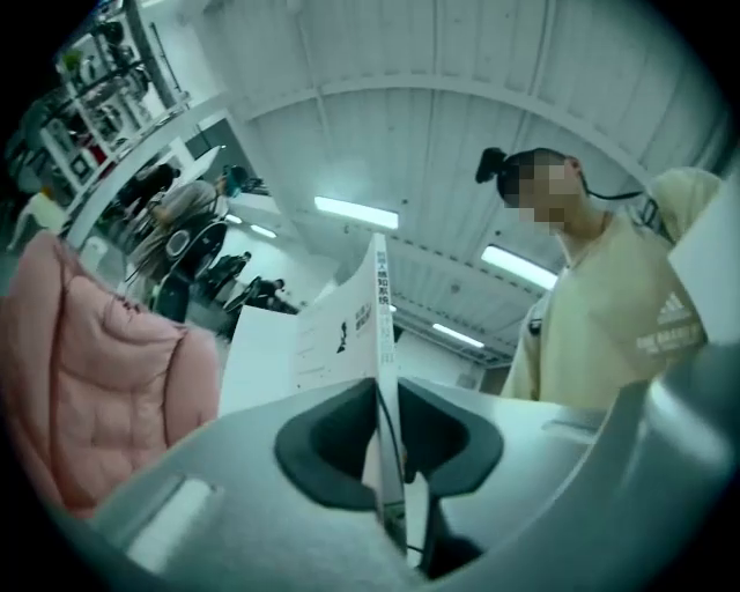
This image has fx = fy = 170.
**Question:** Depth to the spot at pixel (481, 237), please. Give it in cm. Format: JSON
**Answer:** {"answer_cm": 178.5}

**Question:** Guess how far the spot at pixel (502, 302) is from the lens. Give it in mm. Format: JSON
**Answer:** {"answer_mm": 2435}

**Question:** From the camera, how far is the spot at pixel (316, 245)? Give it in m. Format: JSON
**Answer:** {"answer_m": 3.932}

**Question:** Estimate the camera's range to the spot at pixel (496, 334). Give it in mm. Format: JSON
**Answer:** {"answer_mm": 3312}

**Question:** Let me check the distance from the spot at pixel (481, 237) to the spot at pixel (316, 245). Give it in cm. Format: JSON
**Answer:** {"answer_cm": 343.3}

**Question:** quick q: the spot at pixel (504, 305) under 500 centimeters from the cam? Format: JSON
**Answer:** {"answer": true}

